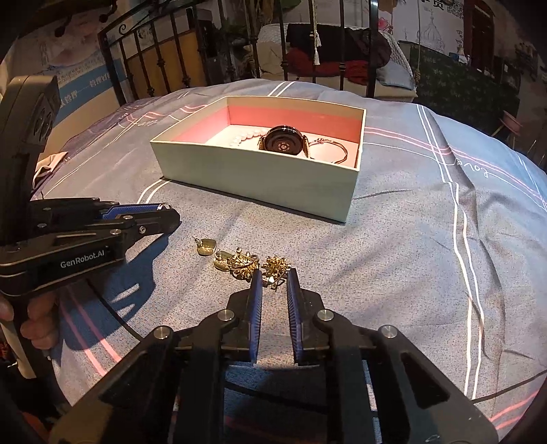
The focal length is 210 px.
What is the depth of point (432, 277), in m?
0.11
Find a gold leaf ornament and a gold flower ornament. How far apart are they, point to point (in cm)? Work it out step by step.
Gold leaf ornament: pixel (241, 263), depth ~ 13.4 cm
Gold flower ornament: pixel (276, 265), depth ~ 13.2 cm
Offset across the image ~ 2.3 cm
Depth offset = 13.4 - 13.2 = 0.2 cm
Distance = sqrt(offset across the image**2 + depth offset**2) = sqrt(2.3**2 + 0.2**2) = 2.3 cm
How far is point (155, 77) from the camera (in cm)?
72.2
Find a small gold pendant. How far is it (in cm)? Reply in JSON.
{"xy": [206, 247], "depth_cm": 14.4}
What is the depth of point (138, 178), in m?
0.21
